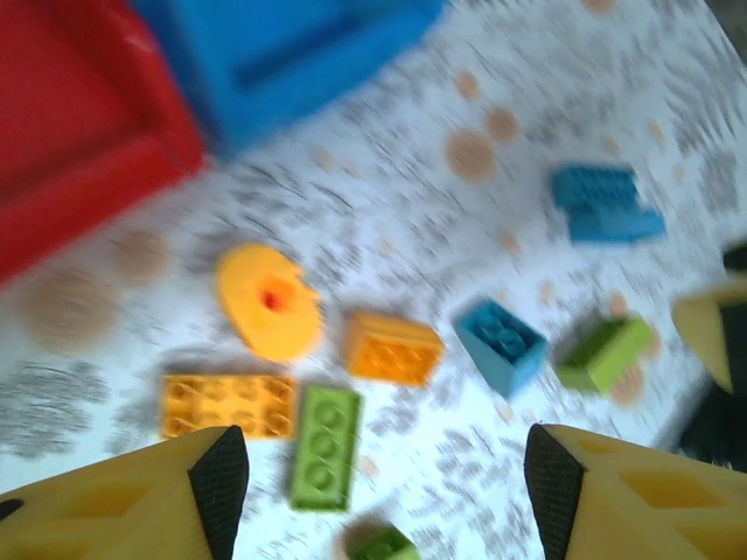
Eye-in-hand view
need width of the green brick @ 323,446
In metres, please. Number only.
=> 0.033
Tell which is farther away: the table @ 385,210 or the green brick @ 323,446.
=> table
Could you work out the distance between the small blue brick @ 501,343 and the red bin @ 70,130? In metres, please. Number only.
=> 0.267
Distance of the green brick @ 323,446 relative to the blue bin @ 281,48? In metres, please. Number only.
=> 0.240
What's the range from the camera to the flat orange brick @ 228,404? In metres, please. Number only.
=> 0.225
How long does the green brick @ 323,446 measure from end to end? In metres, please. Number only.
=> 0.065
